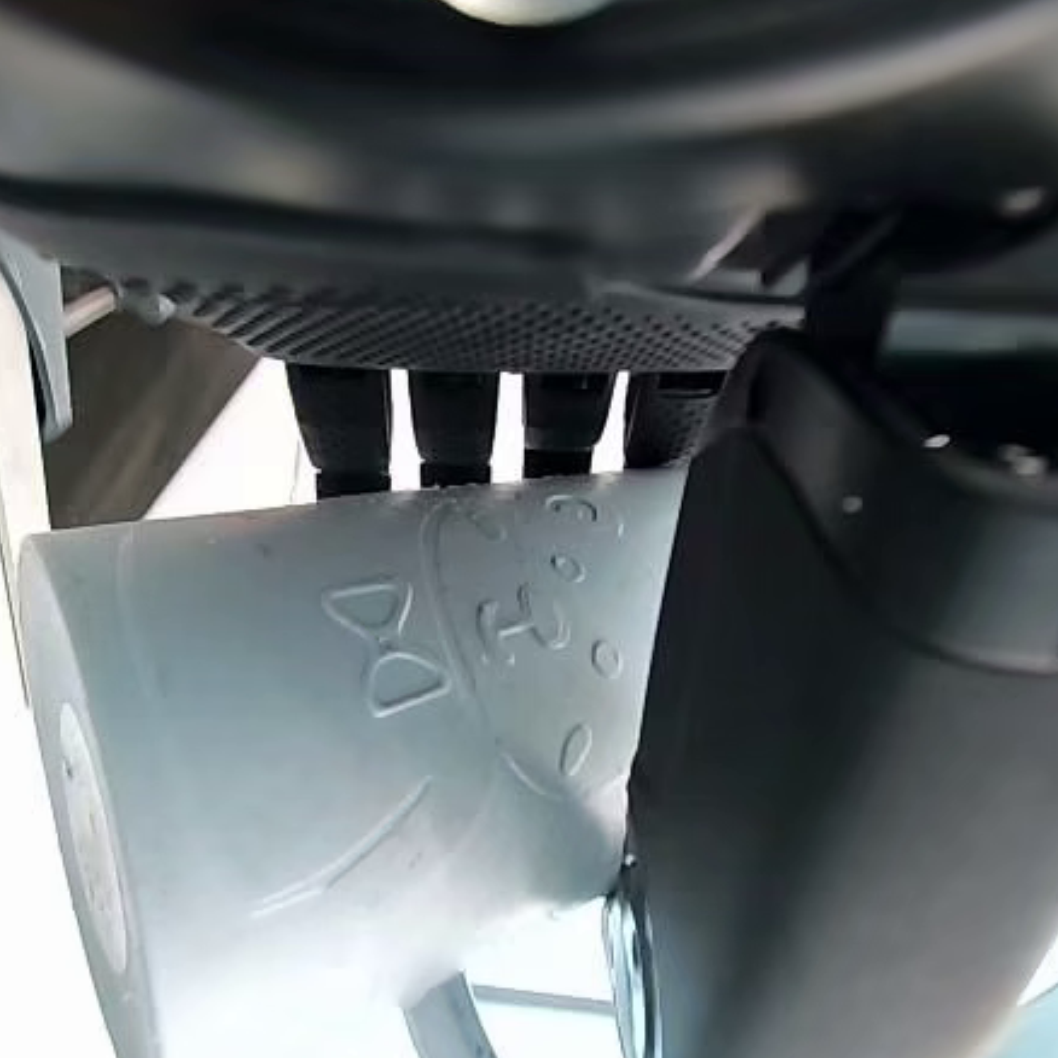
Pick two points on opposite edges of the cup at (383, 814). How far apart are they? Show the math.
Real span ≈ 6.4 cm
Edges: (347, 497), (405, 1001)
Span in the image = √((405 − 347)² + (1001 − 497)²) = 507 px
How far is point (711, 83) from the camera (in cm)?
4.2
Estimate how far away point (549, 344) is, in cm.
7.9
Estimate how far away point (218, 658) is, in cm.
8.2
